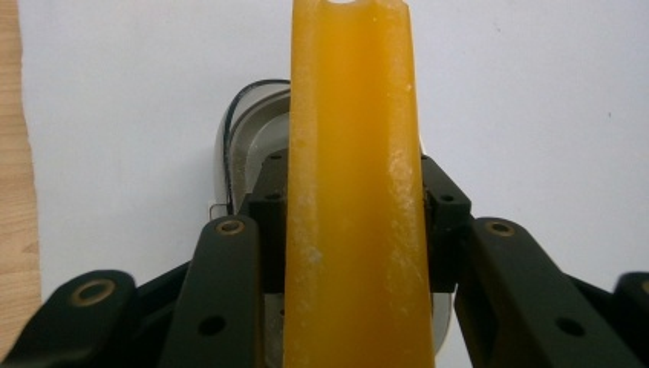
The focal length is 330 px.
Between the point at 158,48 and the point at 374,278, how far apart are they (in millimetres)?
179

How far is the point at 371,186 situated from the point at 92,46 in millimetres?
183

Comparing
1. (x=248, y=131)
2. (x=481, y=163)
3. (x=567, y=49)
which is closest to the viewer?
(x=248, y=131)

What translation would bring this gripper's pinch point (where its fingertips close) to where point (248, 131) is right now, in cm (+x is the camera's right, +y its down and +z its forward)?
(-3.9, -1.9, 4.2)

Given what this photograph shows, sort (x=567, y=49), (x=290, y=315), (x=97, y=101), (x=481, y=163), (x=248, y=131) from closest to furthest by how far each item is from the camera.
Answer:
(x=290, y=315) < (x=248, y=131) < (x=97, y=101) < (x=481, y=163) < (x=567, y=49)

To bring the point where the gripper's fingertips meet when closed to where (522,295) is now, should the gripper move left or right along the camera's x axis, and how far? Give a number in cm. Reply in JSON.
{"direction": "right", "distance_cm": 2.9}

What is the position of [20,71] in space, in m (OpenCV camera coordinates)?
(-0.162, -0.060, 0.176)

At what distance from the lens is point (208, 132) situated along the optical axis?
0.178 m

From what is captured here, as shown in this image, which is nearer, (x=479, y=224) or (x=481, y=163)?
(x=479, y=224)

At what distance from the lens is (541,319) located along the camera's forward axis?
5.1 centimetres

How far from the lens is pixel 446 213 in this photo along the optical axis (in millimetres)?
80

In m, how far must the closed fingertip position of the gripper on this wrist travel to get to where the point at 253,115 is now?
0.060

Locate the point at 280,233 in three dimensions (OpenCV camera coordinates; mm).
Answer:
(-11, 12, 83)

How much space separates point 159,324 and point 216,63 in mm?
158

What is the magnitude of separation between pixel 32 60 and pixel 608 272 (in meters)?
0.354

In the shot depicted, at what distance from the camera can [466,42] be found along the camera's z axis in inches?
8.95

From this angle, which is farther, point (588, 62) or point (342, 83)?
point (588, 62)

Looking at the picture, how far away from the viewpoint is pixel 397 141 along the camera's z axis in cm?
7.8

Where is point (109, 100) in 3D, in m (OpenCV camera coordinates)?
(-0.112, -0.044, 0.172)

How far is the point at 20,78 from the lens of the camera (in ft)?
0.576

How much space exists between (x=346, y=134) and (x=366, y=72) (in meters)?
0.017

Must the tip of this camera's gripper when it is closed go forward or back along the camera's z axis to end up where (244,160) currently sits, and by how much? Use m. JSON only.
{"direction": "forward", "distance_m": 0.044}

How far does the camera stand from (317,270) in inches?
2.88

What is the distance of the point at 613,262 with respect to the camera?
0.696ft

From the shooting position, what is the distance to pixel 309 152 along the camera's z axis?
78mm

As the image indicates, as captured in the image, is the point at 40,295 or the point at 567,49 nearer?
the point at 40,295

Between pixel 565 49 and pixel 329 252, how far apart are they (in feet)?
0.896
